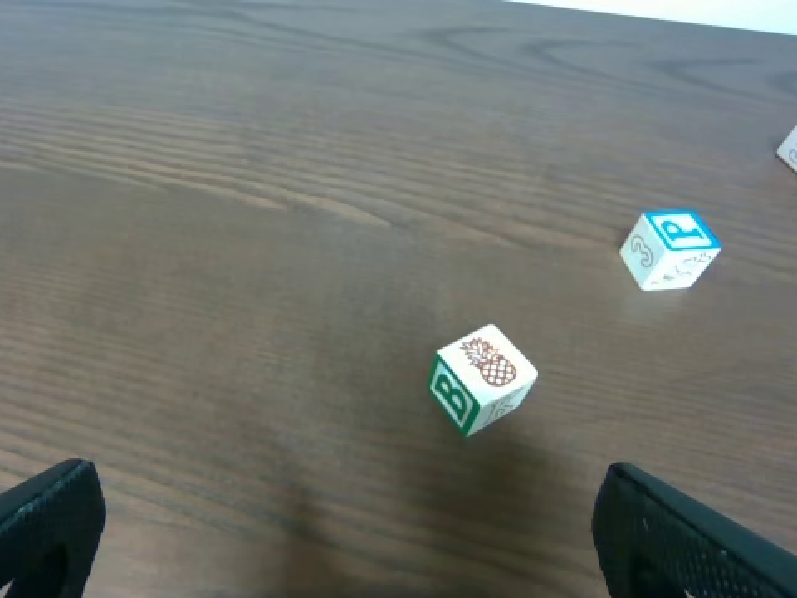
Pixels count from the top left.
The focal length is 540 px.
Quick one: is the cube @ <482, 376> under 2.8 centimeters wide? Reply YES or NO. NO.
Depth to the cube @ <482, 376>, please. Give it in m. 0.213 meters.
